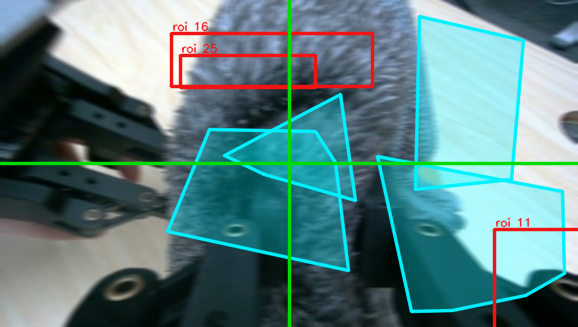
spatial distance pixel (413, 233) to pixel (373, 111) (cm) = 3.0
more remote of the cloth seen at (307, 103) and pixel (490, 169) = pixel (490, 169)
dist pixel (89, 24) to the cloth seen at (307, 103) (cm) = 41.2
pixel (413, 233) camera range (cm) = 6.8
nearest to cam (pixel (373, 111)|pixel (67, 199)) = pixel (373, 111)
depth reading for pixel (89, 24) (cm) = 36.2
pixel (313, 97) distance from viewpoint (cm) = 7.3
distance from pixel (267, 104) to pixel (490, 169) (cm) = 25.3
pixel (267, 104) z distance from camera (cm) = 7.4
